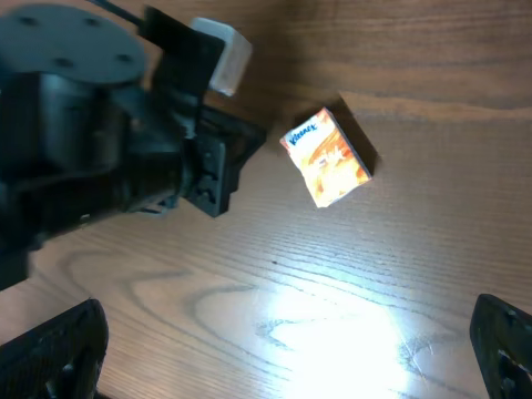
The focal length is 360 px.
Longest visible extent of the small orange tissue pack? ~7.0 centimetres
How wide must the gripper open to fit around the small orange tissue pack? ~4.8 centimetres
